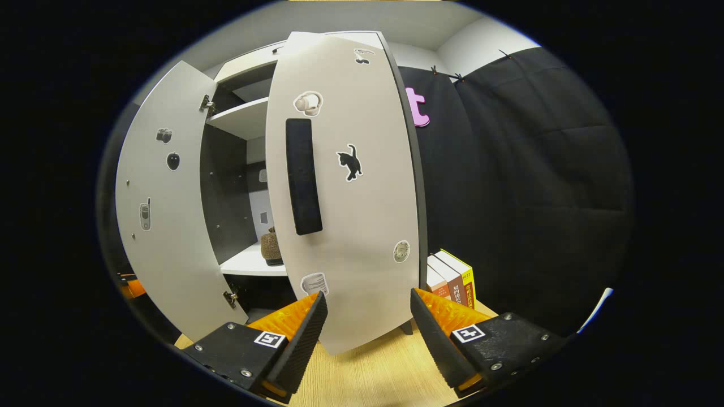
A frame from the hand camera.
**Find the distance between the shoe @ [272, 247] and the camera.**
Estimated at 37.9 centimetres.

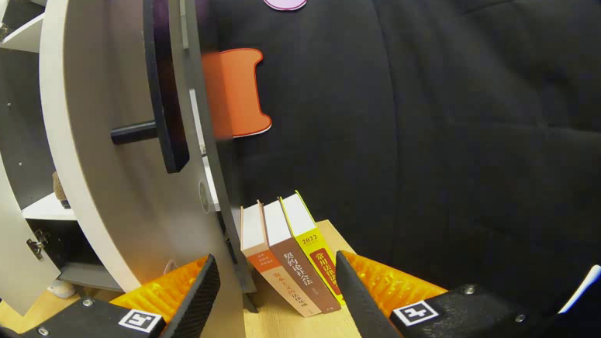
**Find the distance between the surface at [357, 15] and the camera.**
Estimated at 75.1 centimetres.

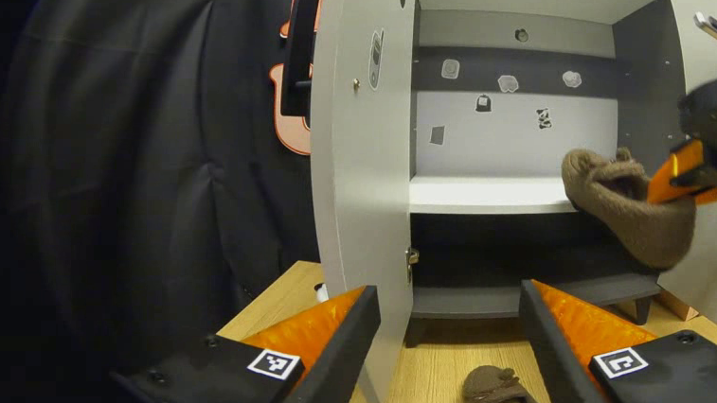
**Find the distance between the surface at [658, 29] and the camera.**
Estimated at 26.6 centimetres.

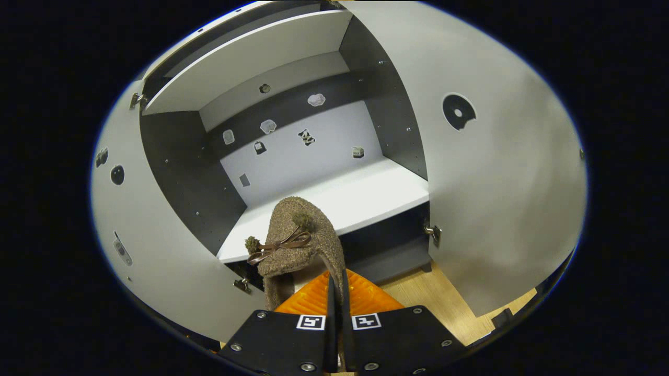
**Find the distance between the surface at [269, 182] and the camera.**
Estimated at 57.4 centimetres.

